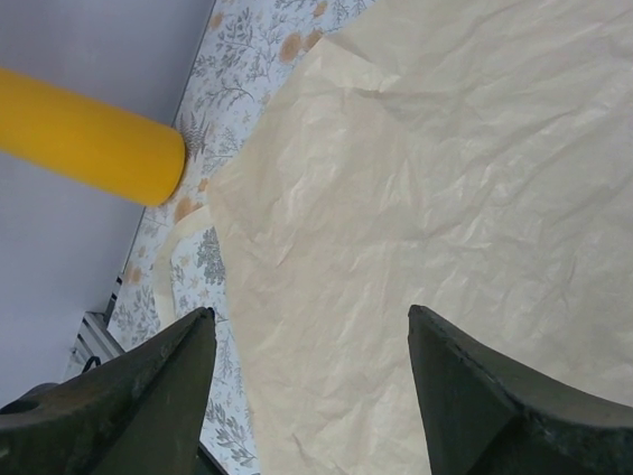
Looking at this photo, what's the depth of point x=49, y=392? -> About 0.080m.
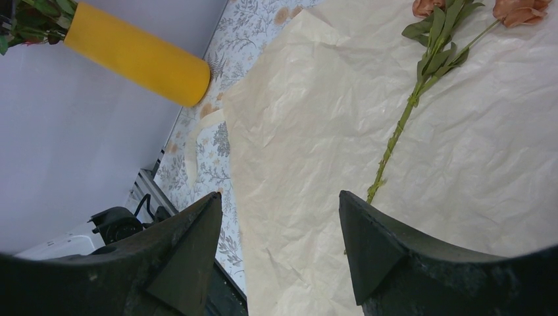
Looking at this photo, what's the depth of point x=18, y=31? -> About 0.450m.
